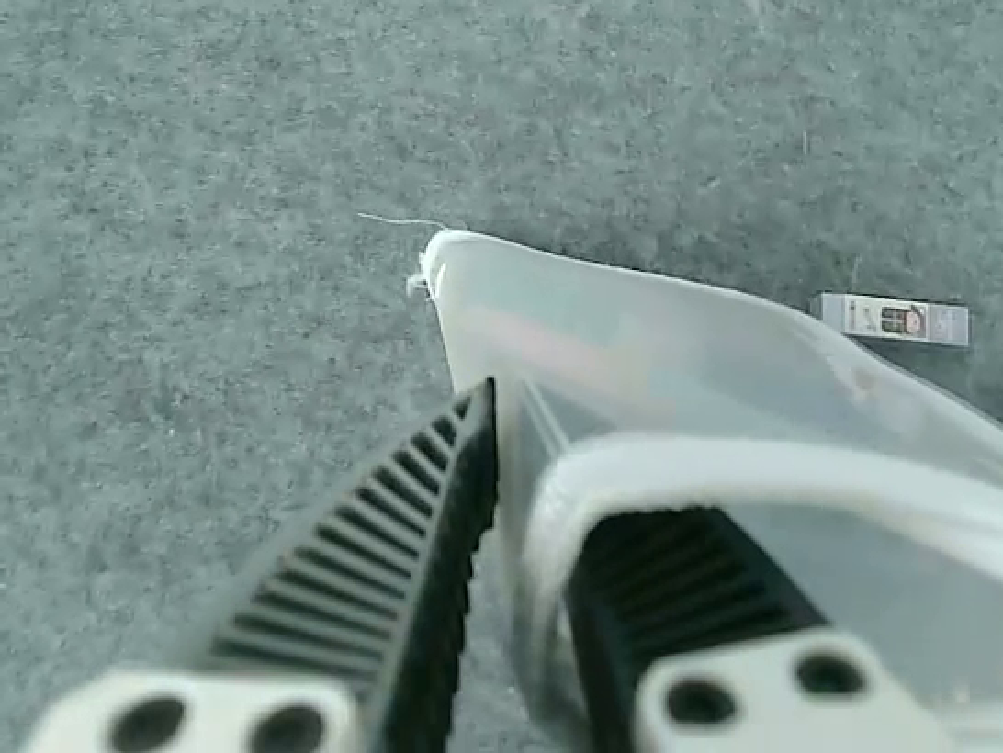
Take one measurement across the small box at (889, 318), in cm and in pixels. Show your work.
Actual size ≈ 7.0 cm
Edge pixels: (810, 311), (969, 326)
Size in the image = sqrt((969 - 810)^2 + (326 - 311)^2) = 160 px
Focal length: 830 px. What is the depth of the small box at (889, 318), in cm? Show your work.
Depth = focal length * actual size / size in the image = 830 * 7.0 / 160 = 36.3 cm
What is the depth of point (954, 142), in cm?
39.0
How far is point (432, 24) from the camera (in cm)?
38.6
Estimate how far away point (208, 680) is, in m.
0.073
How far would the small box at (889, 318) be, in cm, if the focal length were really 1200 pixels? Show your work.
Depth = focal length * actual size / size in the image = 1200 * 7.0 / 160 = 52.5 cm
